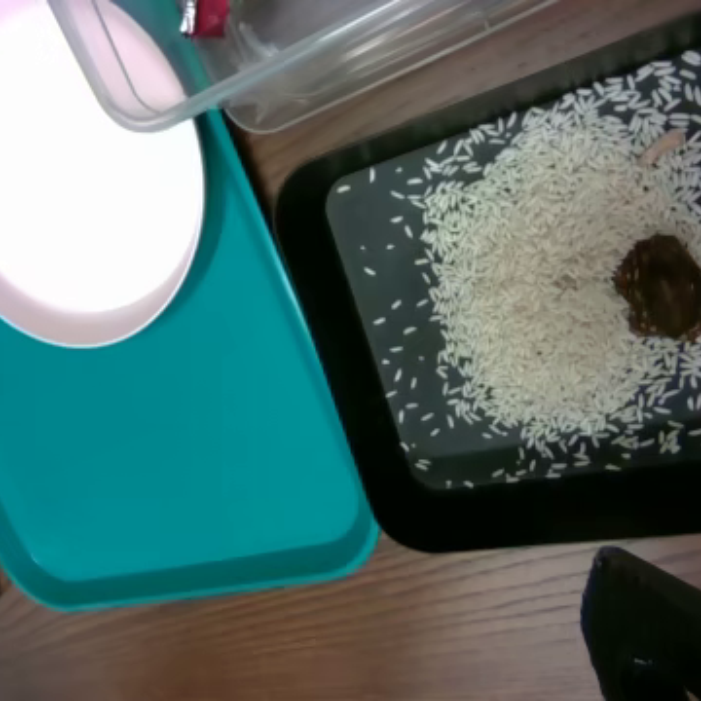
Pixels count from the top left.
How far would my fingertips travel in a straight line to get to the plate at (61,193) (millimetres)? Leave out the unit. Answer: 307
